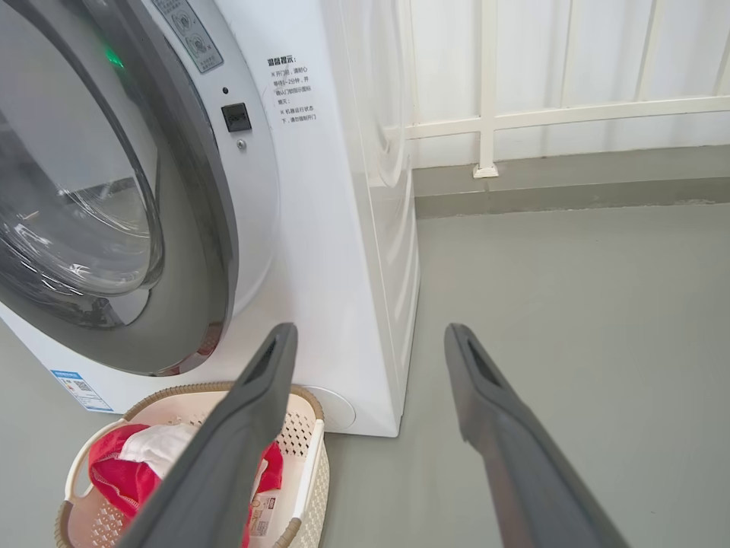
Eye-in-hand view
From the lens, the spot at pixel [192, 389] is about 514 millimetres away.
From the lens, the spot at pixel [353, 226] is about 344 millimetres away.
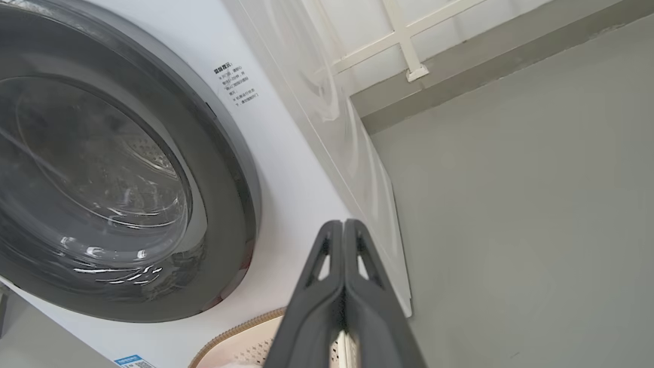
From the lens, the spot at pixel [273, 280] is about 579 millimetres away.
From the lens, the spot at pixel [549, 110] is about 898 millimetres away.
